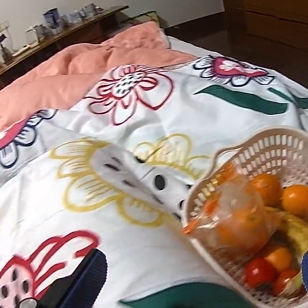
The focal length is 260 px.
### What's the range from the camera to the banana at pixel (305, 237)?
Estimated at 20.6cm.

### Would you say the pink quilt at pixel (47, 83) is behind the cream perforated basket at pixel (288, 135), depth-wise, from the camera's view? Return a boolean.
True

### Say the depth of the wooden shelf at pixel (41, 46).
Its depth is about 195.0cm.

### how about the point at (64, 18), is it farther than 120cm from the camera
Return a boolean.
True

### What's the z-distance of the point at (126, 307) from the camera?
It's 13.7cm away.

